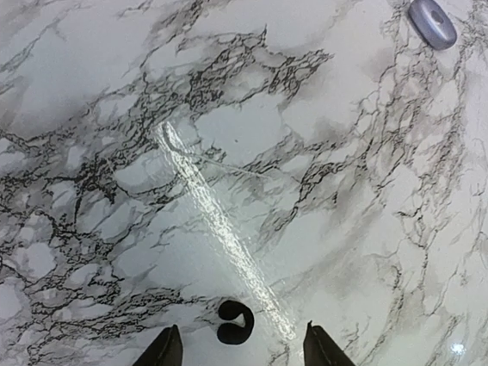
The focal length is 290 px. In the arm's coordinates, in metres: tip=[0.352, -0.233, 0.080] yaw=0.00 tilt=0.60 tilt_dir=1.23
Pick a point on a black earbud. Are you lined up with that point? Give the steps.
Black earbud: pixel (231, 334)
Spot straight below the gripper: (215, 294)
Error right in the picture ≈ 0.010 m
Error up in the picture ≈ -0.027 m
Picture right, in the arm's axes = (cos(yaw), sin(yaw)) = (cos(0.00), sin(0.00)) = (1.000, 0.000)
Picture up, in the arm's axes = (-sin(yaw), cos(yaw)) = (0.000, 1.000)
Move = error right · picture right + error up · picture up = 0.010 · (1.000, 0.000) + (-0.027) · (0.000, 1.000) = (0.010, -0.027) m
New position = tip + move = (0.352, -0.233) + (0.010, -0.027) = (0.362, -0.260) m
Distance to move = √(0.010² + (-0.027)²) = 0.029 m
Lined up (within 0.02 m)? 0.029 ≥ 0.02, so no
